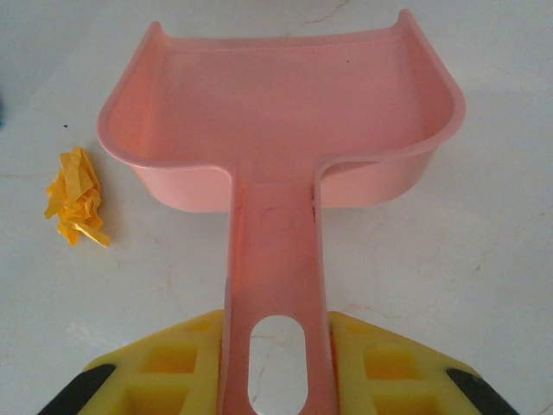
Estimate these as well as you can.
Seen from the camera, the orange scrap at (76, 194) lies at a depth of 18.8 centimeters.
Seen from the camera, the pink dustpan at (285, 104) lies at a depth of 16.5 centimeters.
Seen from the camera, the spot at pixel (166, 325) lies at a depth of 19.8 centimeters.
